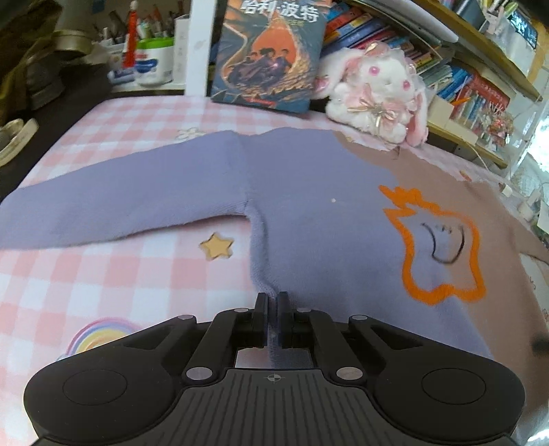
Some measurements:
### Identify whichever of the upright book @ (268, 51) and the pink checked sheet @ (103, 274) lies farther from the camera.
My answer is the upright book.

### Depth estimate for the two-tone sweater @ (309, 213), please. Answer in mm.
The depth is 220 mm.

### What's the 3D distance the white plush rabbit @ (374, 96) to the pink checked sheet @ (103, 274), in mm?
approx 442 mm

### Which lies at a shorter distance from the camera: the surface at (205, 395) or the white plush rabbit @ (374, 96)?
The surface at (205, 395) is the nearer one.

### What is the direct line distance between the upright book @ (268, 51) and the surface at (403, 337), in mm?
Around 413 mm, point to point.

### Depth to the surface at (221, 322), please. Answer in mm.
The surface at (221, 322) sits about 91 mm away.

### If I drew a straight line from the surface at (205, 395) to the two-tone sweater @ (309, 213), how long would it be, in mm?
Close to 185 mm.

